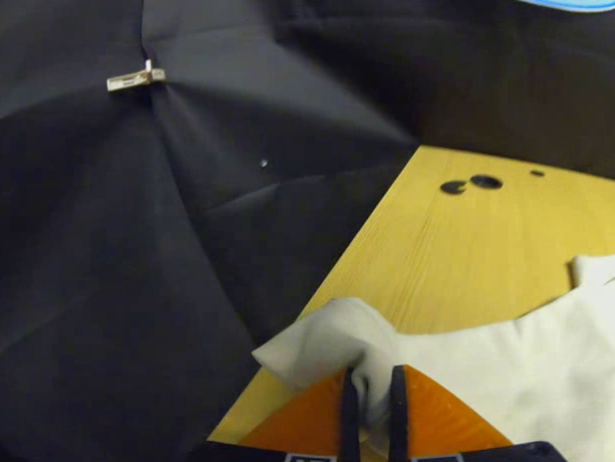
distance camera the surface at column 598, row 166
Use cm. Estimated at 39.5cm.
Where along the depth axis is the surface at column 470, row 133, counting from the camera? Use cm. 50.2cm from the camera.
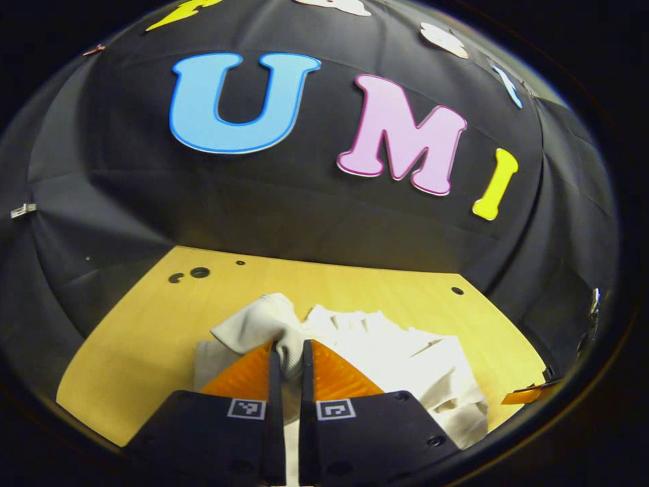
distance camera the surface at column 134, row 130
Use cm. Estimated at 30.0cm.
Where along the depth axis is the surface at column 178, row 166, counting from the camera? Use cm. 39.7cm from the camera.
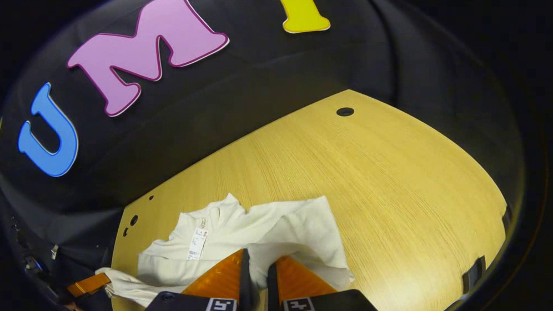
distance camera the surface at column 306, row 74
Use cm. Estimated at 50.8cm.
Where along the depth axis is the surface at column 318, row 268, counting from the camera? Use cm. 12.3cm from the camera.
